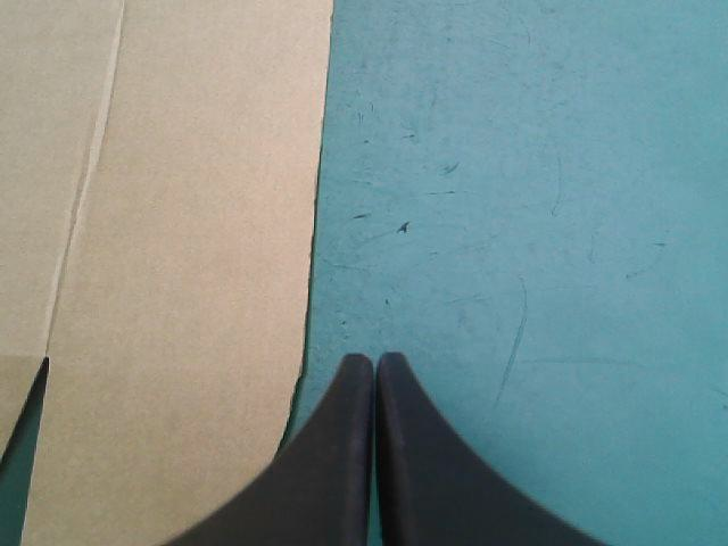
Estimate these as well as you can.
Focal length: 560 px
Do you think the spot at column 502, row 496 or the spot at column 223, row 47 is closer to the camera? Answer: The spot at column 502, row 496
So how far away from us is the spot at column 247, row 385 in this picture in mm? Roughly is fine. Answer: 220 millimetres
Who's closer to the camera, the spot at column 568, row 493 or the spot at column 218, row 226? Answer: The spot at column 568, row 493
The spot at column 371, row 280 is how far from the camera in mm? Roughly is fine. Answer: 229 millimetres
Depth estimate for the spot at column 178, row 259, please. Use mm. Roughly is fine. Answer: 235 millimetres
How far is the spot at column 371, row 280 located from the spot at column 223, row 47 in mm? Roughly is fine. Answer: 130 millimetres
